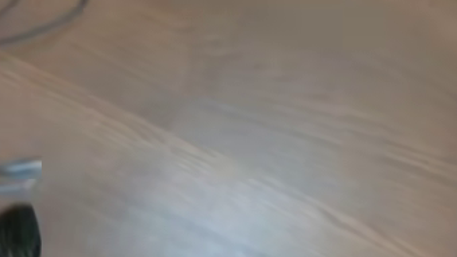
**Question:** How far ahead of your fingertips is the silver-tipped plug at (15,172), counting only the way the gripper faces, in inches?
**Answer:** Still 9.6 in.

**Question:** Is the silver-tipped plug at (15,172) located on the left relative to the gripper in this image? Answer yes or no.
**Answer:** Yes.

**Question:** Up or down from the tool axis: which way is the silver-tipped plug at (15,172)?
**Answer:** The gripper should go down.

